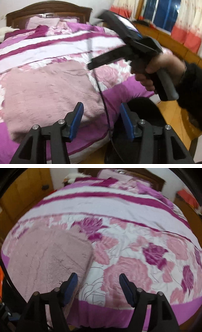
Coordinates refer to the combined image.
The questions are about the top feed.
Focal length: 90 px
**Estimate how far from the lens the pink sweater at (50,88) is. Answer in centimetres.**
20.2

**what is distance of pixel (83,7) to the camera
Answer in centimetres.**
163.3

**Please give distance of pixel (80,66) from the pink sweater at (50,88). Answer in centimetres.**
12.3

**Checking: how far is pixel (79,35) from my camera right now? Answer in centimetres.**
75.1

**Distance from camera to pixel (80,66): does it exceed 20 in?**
No

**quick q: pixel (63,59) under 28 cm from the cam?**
No

